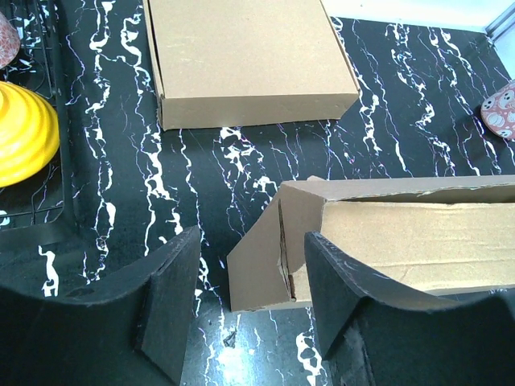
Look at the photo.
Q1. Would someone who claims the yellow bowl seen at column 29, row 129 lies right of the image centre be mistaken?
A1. yes

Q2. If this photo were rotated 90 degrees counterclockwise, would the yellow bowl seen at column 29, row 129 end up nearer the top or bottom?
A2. bottom

